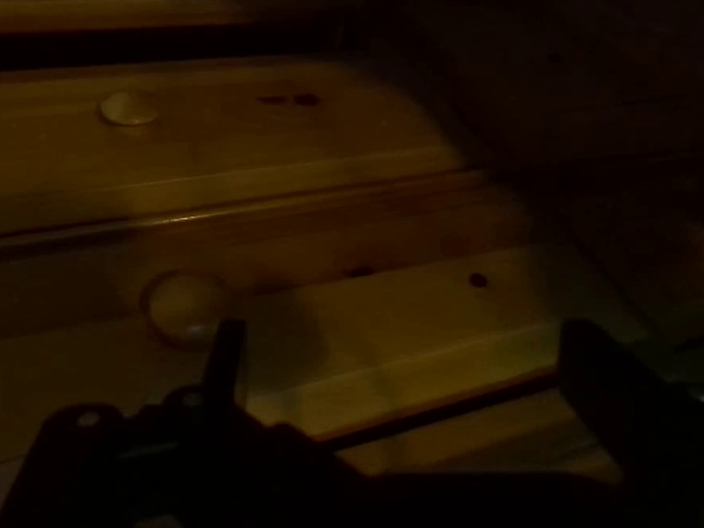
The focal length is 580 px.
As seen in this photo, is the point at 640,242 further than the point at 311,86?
No

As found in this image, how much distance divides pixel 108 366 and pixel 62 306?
0.164ft

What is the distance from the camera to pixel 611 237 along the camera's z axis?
421mm

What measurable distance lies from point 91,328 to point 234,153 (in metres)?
0.182

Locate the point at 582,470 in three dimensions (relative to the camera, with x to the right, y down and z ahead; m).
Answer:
(0.110, 0.099, 0.291)

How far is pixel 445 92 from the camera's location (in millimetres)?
545

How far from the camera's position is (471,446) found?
11.44 inches

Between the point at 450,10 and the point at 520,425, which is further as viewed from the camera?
the point at 450,10

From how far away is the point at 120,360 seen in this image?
0.282 meters

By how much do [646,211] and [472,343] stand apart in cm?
21.0

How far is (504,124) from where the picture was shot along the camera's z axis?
20.11 inches

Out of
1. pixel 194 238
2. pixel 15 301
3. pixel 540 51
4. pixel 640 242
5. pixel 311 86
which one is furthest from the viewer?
pixel 540 51

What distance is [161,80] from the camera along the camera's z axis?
1.581ft

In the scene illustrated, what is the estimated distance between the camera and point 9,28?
0.465 metres

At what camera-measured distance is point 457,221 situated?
0.406m

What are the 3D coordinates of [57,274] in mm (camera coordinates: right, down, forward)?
(-167, 6, 316)

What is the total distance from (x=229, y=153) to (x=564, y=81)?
1.152ft

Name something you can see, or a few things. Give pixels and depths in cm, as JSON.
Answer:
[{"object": "round knob", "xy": [128, 109], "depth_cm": 43.5}]
